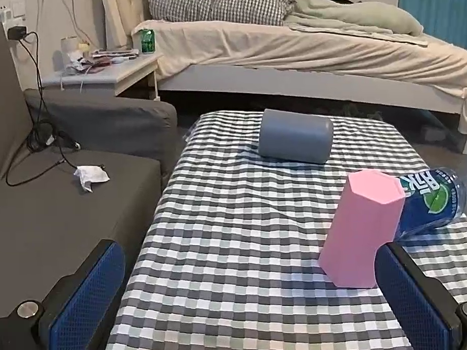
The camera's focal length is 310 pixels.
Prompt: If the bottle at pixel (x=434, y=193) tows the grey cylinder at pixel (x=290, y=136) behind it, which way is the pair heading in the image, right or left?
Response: right

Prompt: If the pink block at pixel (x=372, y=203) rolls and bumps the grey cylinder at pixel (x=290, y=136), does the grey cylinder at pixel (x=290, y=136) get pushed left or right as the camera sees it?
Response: left

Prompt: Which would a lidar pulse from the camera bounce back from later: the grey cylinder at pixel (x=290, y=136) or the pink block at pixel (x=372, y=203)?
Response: the grey cylinder

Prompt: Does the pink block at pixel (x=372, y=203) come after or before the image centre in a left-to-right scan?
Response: after

